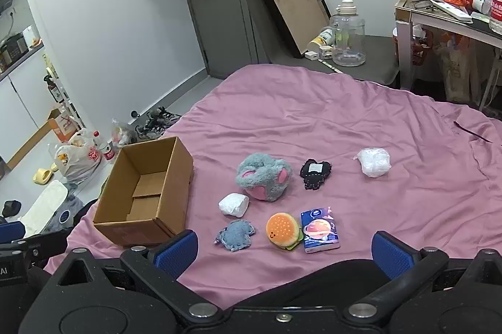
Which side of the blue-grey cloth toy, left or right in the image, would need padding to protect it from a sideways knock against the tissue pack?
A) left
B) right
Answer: B)
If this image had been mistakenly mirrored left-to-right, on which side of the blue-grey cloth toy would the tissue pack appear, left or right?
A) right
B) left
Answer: B)
